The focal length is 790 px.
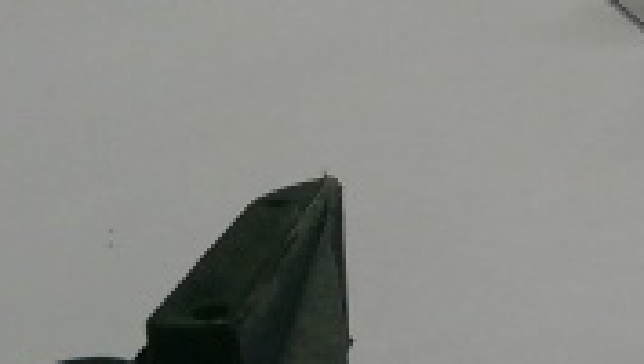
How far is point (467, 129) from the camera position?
27.6cm

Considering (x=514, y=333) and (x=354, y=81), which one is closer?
(x=514, y=333)

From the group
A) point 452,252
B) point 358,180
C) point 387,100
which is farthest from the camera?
point 387,100

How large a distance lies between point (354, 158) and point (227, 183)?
4.1 cm

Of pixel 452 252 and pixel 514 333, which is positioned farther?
pixel 452 252

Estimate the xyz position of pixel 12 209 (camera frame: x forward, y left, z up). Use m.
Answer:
(0.258, 0.089, -0.008)

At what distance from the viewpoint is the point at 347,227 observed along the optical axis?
24.4cm

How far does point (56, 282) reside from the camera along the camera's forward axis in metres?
0.236

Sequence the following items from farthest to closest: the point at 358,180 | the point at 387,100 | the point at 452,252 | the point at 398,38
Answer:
1. the point at 398,38
2. the point at 387,100
3. the point at 358,180
4. the point at 452,252

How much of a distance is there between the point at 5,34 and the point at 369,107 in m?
0.141

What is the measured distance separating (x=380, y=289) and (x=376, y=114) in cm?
8.0

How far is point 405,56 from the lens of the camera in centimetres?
31.1

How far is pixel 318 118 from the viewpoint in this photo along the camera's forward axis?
0.284 m

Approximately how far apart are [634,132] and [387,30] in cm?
10.9

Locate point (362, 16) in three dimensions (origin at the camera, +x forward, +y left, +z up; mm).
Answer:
(332, -18, 68)

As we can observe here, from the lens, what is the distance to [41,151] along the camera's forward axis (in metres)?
0.277

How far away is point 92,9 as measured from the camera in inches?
13.36

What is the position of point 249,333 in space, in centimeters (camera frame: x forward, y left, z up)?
(7.2, 0.6, -1.3)

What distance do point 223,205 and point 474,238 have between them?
78mm

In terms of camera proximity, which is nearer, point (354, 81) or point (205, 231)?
point (205, 231)

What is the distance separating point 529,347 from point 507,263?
30 millimetres

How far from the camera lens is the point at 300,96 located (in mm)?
293

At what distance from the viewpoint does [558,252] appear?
0.232 m
